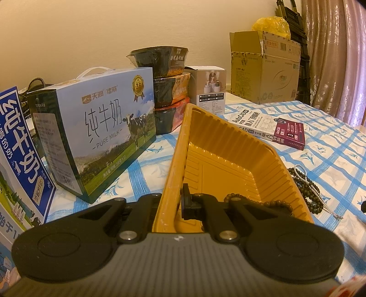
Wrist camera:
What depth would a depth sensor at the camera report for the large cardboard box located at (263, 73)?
The large cardboard box located at (263, 73) has a depth from the camera of 76.0 centimeters.
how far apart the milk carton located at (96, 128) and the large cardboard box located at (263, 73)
Straight-line distance, the milk carton located at (96, 128) to the large cardboard box located at (263, 73): 84.3 centimeters.
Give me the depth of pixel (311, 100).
The z-distance from the camera to pixel (311, 100) is 150.7 centimeters.
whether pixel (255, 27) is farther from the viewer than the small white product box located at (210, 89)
yes
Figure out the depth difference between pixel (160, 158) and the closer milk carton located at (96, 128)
Behind the milk carton located at (96, 128), at a greater camera distance, sits pixel (160, 158), by 13.8 centimeters.
